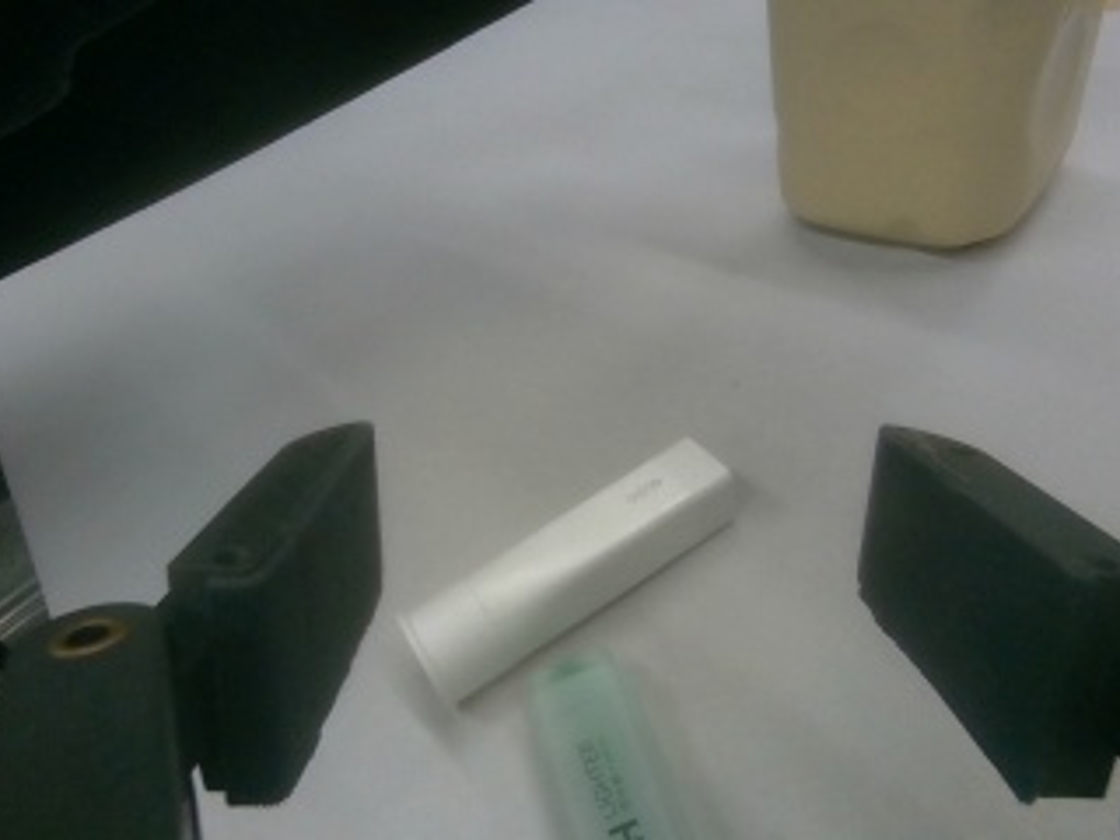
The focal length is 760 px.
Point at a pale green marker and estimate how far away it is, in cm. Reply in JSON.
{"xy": [617, 771], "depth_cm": 15.0}
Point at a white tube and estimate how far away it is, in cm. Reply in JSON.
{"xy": [572, 561], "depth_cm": 18.2}
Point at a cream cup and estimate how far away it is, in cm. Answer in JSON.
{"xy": [932, 110], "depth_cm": 22.5}
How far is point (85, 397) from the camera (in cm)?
33.4
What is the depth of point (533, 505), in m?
0.23
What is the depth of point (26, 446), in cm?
31.7
